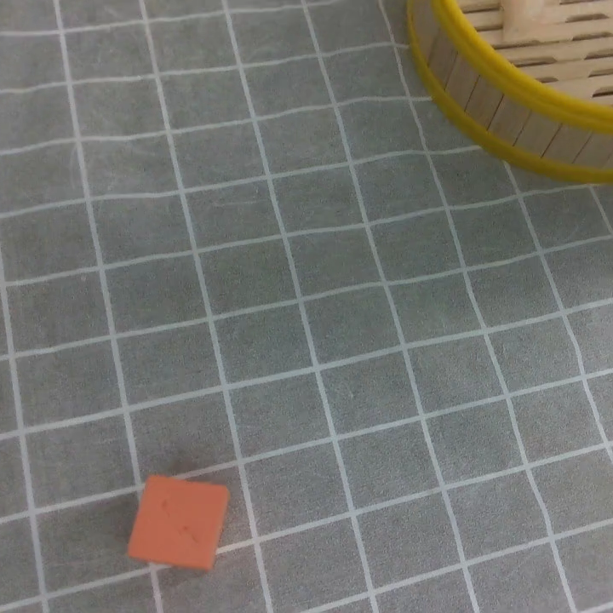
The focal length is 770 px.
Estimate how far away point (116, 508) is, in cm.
36.7
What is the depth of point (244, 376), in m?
0.401
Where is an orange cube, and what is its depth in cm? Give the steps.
Location: (181, 507)
Edge pixels: (137, 513), (221, 530)
Size in the image = √((221 - 137)² + (530 - 513)²) = 86 px
Physical size ≈ 3.7 cm
Distance from the camera = focal length × physical size / size in the image = 770 × 3.7 / 86 = 33.1 cm
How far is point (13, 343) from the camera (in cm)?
38.6
